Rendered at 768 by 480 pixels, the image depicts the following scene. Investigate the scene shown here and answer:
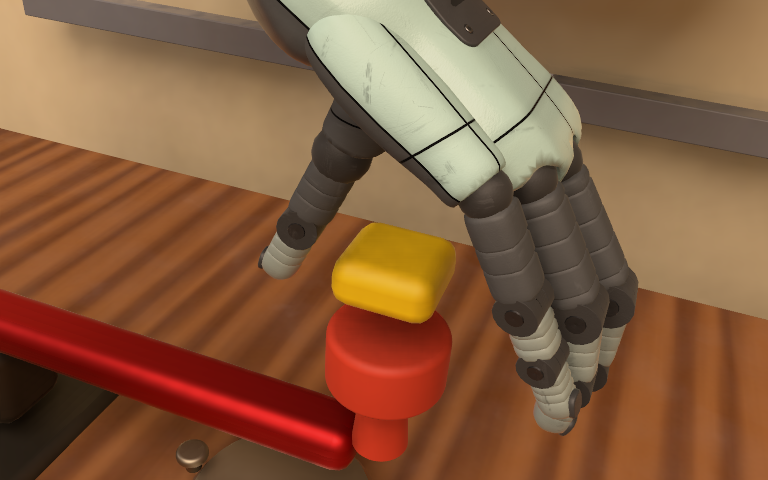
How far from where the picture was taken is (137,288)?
58.1 cm

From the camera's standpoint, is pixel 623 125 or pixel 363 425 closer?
pixel 363 425

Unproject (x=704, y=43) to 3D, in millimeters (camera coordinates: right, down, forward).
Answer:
(350, -215, 764)

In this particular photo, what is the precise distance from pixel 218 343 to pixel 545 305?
380 mm

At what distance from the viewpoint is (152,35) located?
3.004 ft

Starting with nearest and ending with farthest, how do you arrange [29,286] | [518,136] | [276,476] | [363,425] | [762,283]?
1. [518,136]
2. [363,425]
3. [276,476]
4. [29,286]
5. [762,283]

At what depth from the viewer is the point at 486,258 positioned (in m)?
0.188

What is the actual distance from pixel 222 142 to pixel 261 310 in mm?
554

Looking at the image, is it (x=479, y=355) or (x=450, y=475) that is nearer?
(x=450, y=475)

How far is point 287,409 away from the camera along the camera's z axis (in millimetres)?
349

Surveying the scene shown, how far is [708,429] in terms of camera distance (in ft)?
1.604

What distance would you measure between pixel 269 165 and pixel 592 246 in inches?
34.51

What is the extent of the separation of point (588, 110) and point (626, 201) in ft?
0.563

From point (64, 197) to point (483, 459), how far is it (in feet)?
1.612

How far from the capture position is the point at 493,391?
0.506 m

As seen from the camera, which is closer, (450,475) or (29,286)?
(450,475)

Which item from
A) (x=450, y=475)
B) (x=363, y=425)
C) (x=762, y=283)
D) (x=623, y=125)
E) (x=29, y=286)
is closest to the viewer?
(x=363, y=425)

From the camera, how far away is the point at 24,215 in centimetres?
66.5

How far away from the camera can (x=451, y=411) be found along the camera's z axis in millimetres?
487

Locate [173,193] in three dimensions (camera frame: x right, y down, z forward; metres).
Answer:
(-0.217, -0.048, 0.720)

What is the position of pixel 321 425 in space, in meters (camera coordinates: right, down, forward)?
(-0.031, 0.091, 0.342)

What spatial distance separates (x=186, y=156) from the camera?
1.099 metres

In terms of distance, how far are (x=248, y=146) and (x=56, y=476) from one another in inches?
27.09
